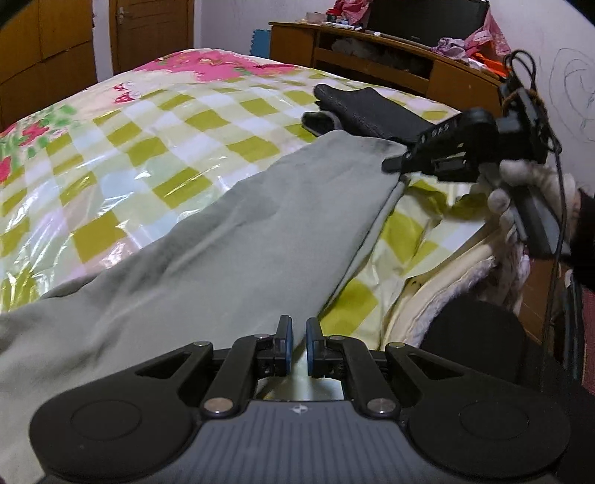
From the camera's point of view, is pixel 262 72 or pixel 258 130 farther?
pixel 262 72

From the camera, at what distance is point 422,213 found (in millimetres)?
292

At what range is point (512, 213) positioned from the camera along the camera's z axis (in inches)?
7.87

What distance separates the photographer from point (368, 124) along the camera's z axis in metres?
0.341

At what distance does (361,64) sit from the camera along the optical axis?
3.444 ft

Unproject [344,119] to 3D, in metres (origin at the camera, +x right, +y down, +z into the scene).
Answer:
(0.065, -0.203, 0.369)

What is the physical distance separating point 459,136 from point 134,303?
12.48 inches

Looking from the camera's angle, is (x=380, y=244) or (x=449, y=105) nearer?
(x=380, y=244)

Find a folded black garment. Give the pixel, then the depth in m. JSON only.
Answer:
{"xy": [357, 112], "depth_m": 0.363}

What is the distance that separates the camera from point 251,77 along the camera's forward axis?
24.20 inches

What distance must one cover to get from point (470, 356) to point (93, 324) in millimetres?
287

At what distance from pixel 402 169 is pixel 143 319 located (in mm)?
296

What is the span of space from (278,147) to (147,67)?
1012 millimetres

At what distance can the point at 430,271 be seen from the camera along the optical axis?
219mm

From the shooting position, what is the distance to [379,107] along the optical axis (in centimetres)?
43.9

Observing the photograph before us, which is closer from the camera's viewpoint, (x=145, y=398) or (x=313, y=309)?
(x=145, y=398)

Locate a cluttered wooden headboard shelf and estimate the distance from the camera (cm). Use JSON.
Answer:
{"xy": [372, 48], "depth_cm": 102.0}

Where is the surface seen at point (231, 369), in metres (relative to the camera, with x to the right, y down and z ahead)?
(-0.021, 0.034, 0.078)

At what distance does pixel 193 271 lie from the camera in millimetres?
218

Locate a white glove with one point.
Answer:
(548, 181)
